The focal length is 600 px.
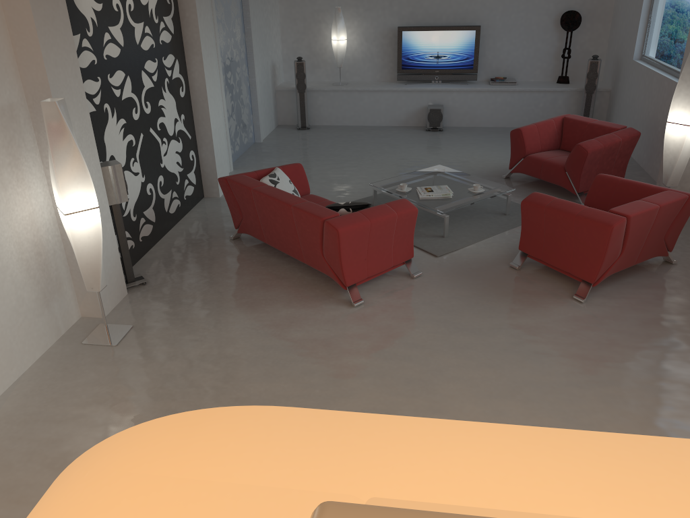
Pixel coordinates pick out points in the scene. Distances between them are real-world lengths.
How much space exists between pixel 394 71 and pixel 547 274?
629 cm

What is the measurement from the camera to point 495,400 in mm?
3787

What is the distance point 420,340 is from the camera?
4.41 metres

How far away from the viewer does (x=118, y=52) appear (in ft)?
17.2

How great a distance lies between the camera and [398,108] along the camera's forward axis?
10176 millimetres

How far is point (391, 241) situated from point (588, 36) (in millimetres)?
6898

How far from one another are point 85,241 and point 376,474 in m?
3.69

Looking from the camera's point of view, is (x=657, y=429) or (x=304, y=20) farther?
(x=304, y=20)

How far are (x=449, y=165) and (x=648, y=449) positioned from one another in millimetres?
7432

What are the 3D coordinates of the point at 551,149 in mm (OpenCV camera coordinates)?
(2580, -1368, 7465)

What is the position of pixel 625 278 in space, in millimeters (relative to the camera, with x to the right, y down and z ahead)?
(2442, 167, 5199)

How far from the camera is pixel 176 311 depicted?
4.89 metres

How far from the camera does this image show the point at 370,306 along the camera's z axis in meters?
4.88

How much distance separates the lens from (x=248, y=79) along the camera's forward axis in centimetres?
914

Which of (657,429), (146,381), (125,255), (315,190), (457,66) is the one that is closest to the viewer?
(657,429)

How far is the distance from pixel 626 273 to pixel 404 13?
21.6 ft

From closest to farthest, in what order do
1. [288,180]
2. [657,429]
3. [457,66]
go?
[657,429]
[288,180]
[457,66]

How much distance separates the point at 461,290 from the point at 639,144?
4.62m

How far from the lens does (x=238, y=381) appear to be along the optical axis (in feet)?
13.2

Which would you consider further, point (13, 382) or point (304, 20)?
point (304, 20)

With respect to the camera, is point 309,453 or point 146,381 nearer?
point 309,453

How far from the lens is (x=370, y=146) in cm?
921

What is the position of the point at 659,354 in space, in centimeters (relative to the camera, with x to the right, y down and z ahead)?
(220, 67, 419)
